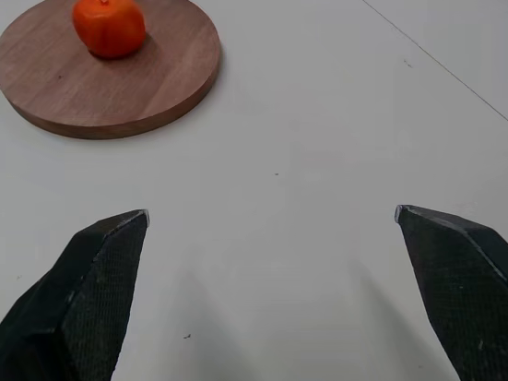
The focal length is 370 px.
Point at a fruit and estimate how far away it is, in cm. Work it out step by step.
Pixel: (109, 22)
Endpoints: (80, 38), (139, 8)
Span in pixels = sqrt((139 - 80)**2 + (38 - 8)**2) = 66 px
True span ~ 3.9 cm
Depth = focal length * true span / span in pixels = 370 * 3.9 / 66 = 21.9 cm
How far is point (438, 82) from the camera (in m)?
0.248
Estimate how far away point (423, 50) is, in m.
0.268
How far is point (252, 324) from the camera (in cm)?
14.3
